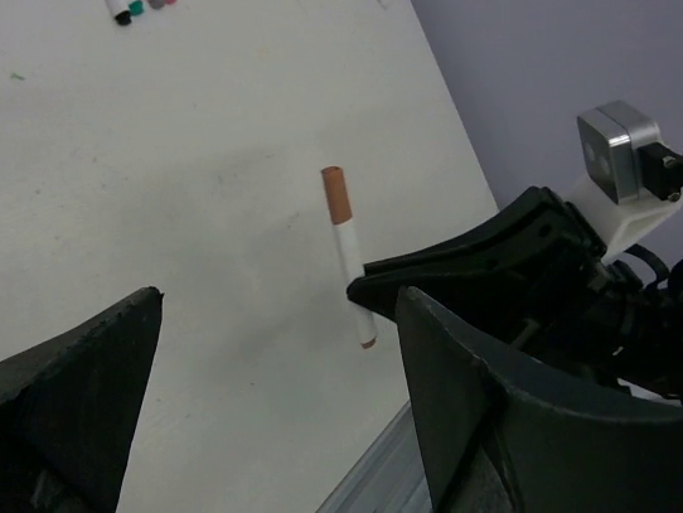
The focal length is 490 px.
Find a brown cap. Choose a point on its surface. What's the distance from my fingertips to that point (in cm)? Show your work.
Where the fingertips would meet: pixel (284, 295), depth ≈ 14.8 cm
Brown cap: pixel (333, 175), depth ≈ 25.9 cm
Forward = object depth − fingertip depth = 25.9 − 14.8 = 11.1 cm
Right of the fingertips ≈ 2.0 cm
Down from the fingertips ≈ -4.5 cm
Distance = √(forward² + right² + down²) = √(11.1² + 2.0² + (-4.5)²) = 12.1 cm
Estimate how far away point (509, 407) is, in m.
0.072
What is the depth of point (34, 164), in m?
0.305
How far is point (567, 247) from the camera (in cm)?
24.4
